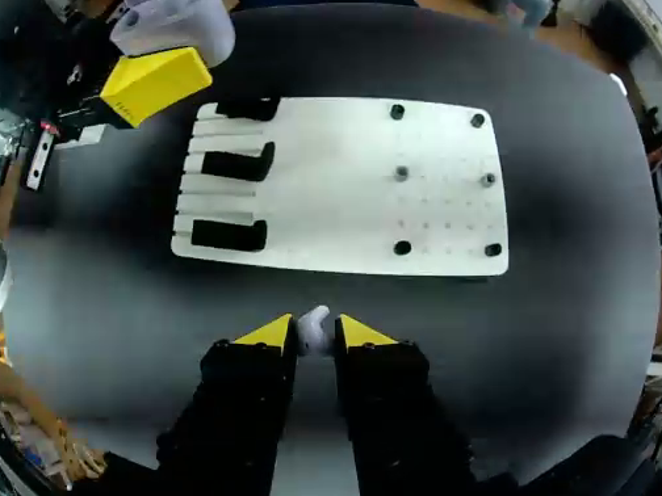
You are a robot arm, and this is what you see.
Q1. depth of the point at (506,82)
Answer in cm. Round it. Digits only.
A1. 23

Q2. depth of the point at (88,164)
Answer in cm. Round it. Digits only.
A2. 25

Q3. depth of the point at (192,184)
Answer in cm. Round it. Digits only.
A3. 23

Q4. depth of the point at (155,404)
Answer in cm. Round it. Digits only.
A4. 21

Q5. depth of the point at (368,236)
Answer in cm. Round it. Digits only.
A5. 22

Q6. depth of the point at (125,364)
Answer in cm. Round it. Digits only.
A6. 22

